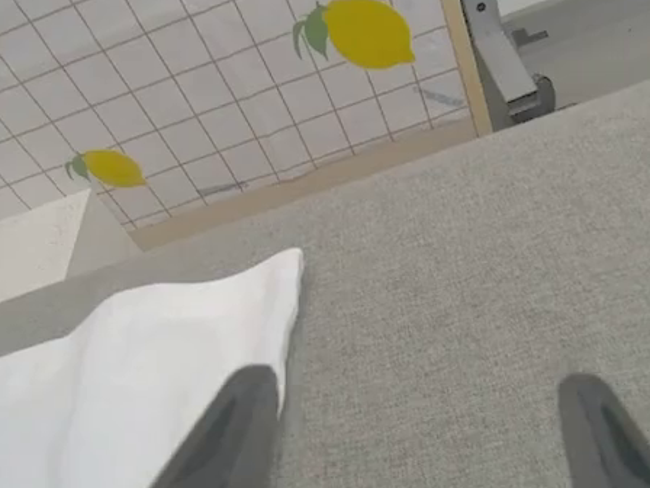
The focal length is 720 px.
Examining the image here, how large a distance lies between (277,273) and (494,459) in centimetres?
12.0

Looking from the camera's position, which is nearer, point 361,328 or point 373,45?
point 361,328

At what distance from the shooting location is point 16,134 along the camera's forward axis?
2.799ft

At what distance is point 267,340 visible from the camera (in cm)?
25.8

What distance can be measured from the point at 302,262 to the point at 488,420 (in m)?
0.11

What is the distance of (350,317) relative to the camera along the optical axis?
26.0cm

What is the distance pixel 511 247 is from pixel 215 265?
0.14 meters

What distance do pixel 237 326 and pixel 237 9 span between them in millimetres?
563

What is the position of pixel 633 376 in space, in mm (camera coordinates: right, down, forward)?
(88, 38, 195)

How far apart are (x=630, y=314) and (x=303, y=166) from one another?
696 millimetres

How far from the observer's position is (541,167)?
0.29 metres

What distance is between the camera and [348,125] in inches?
33.63

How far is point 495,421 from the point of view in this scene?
0.661 ft

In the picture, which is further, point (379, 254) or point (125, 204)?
point (125, 204)

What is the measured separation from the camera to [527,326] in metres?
0.22

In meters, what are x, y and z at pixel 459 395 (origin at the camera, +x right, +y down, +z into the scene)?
(0.041, 0.047, 0.214)

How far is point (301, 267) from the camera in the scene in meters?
0.28

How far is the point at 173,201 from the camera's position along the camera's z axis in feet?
3.02

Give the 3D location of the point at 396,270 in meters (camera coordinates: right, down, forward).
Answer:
(0.028, 0.010, 0.270)

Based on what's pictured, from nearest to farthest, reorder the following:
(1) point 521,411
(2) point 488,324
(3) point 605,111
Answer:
(1) point 521,411 < (2) point 488,324 < (3) point 605,111

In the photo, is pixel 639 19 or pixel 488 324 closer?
pixel 488 324

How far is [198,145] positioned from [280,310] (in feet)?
2.07

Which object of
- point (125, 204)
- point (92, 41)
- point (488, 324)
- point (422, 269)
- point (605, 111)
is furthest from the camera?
point (125, 204)
